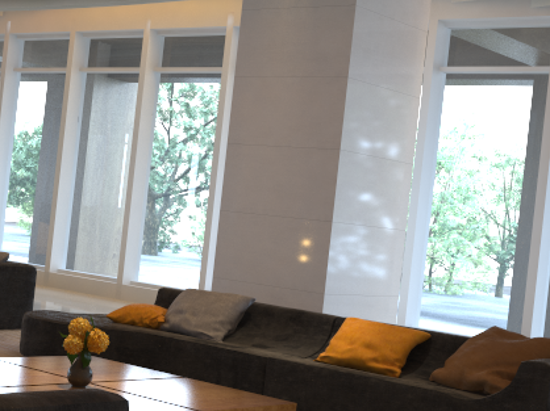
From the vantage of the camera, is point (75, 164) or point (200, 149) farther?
point (75, 164)

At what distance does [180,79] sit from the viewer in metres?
14.8

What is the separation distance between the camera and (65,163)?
15732mm

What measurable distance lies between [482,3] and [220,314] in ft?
17.7

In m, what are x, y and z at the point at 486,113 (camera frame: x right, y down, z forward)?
(2.16, -0.95, 12.27)

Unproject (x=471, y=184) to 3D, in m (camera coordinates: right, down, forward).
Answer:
(2.02, -0.22, 12.31)

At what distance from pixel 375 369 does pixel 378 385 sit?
0.39m

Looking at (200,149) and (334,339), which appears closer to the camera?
(334,339)

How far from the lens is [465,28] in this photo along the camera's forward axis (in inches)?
492

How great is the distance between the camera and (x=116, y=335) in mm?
8085

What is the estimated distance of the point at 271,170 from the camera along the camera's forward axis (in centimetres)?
1051

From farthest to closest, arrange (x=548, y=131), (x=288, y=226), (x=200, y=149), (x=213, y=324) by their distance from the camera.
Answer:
(x=200, y=149) > (x=548, y=131) > (x=288, y=226) > (x=213, y=324)

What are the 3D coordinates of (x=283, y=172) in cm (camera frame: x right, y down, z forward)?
(7, -29, 1043)

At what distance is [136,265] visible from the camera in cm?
1501

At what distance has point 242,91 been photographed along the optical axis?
35.4 ft

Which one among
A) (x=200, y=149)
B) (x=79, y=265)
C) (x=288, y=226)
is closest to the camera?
(x=288, y=226)

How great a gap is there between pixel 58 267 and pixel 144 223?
1.61m

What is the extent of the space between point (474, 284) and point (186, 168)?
13.7 feet

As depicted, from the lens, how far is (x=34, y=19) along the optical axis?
1621 cm

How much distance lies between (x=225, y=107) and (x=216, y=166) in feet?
2.37

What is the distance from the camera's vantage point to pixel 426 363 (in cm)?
756

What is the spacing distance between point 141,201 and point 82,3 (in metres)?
2.79

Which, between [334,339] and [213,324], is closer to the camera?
[334,339]
